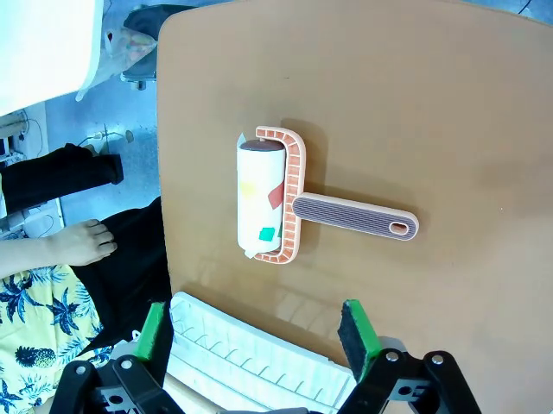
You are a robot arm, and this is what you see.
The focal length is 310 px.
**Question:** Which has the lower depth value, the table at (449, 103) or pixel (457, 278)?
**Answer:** table at (449, 103)

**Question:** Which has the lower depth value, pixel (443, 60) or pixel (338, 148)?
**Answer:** pixel (443, 60)

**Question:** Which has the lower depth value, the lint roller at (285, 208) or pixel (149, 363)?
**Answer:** pixel (149, 363)

